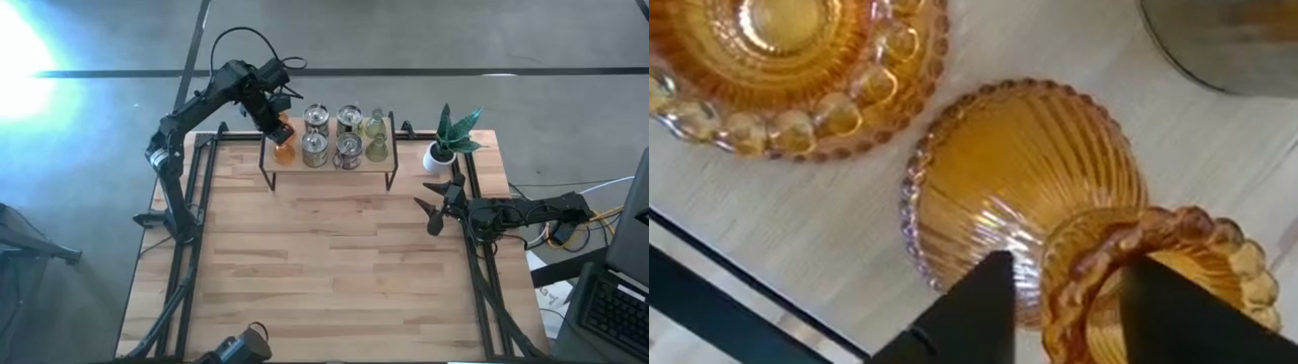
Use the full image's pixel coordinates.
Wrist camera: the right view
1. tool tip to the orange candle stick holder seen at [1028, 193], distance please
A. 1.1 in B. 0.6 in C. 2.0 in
A. 1.1 in
